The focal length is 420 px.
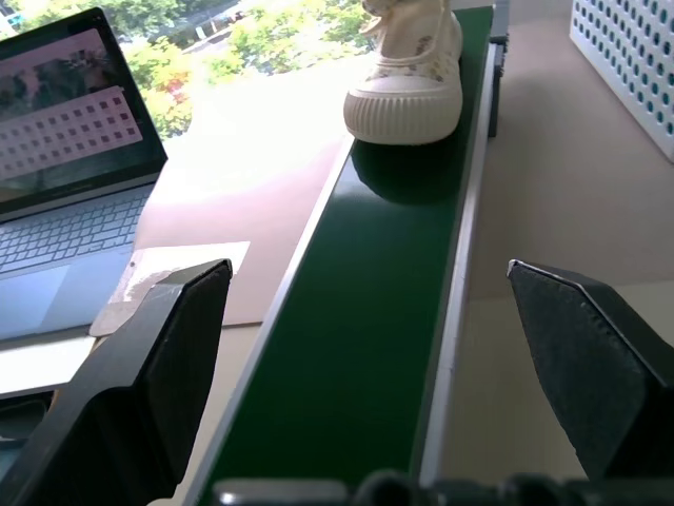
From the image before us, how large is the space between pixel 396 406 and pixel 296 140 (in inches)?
13.15

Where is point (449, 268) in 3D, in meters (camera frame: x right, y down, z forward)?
(0.042, 0.005, 0.158)

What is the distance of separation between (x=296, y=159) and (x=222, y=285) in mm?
307

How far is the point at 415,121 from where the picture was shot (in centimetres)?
21.3

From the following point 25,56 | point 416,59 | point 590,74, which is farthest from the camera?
point 25,56

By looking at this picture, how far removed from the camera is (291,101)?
479 millimetres

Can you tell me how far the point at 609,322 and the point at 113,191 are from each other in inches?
25.40

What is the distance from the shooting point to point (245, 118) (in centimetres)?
48.0

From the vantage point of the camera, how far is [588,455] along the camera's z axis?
0.234ft

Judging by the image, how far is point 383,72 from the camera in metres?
0.230

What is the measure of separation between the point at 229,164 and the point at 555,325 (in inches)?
14.97

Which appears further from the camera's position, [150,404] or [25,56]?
[25,56]

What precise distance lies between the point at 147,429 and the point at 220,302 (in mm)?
38

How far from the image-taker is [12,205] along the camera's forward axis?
618mm

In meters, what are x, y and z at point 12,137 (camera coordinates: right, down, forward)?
(-0.453, -0.164, 0.571)

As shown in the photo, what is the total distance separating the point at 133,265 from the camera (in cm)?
34.2

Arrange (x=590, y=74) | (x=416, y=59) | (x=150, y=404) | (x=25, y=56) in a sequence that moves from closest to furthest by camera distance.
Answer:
(x=150, y=404) < (x=416, y=59) < (x=590, y=74) < (x=25, y=56)

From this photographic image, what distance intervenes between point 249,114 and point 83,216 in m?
0.271

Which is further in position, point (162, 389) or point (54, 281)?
point (54, 281)

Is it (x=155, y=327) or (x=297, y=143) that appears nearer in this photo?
(x=155, y=327)

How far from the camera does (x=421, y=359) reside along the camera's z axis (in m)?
0.136

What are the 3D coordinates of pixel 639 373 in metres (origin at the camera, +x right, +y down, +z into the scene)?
(0.044, 0.017, 0.060)

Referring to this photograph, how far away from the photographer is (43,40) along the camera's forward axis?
504 millimetres
